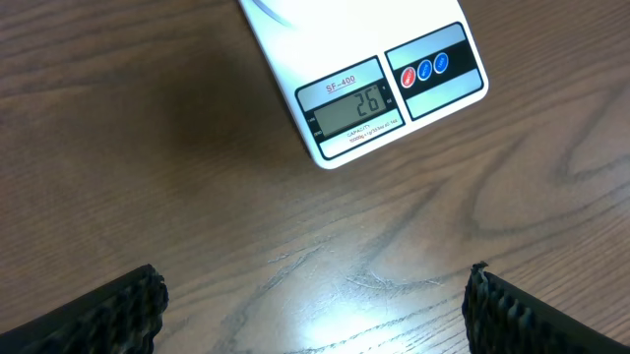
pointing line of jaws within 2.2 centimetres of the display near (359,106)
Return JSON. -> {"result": false}
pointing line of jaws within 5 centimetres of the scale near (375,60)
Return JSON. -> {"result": false}
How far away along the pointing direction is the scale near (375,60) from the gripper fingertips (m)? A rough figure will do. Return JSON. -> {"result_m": 0.18}
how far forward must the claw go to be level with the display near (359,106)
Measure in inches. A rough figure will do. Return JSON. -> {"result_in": 6}
